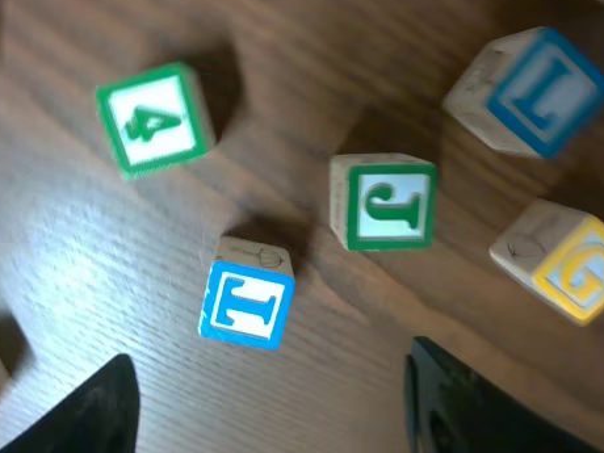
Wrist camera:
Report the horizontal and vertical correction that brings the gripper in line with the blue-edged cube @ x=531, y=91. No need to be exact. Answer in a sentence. The gripper is lined up with the blue-edged cube @ x=531, y=91 once it moves 0.09 meters to the right and 0.05 meters up.
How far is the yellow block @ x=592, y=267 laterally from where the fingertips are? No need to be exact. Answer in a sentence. The left/right gap between the gripper fingers and the yellow block @ x=592, y=267 measures 0.12 meters to the right.
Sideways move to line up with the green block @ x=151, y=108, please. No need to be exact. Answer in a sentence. Measured left/right from the fingertips, the green block @ x=151, y=108 sits 0.03 meters to the left.
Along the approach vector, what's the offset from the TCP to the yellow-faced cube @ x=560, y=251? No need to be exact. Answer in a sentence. The forward offset of the yellow-faced cube @ x=560, y=251 from the gripper's fingertips along the gripper's axis is 0.06 meters.
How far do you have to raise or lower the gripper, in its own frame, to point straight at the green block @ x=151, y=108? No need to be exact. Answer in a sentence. Viewed through the wrist-mounted camera, the green block @ x=151, y=108 is displaced vertically from the gripper's boresight by 0.05 meters up.
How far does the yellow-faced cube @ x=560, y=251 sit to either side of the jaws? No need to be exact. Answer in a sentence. I need to move sideways to line up with the yellow-faced cube @ x=560, y=251, and the move is 0.11 meters to the right.
